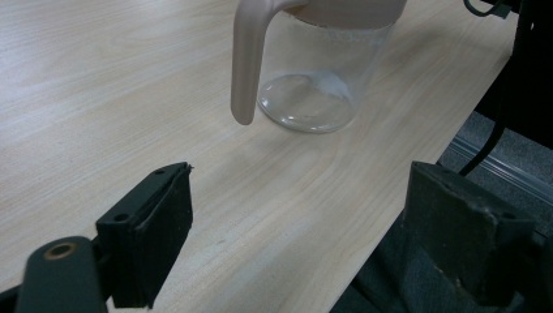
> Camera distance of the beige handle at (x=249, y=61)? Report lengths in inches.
about 5.3 in
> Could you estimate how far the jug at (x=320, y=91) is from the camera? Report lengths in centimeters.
about 16.9 cm
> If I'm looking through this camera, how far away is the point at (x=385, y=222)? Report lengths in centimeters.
about 15.8 cm
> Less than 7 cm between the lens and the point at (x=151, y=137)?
nope
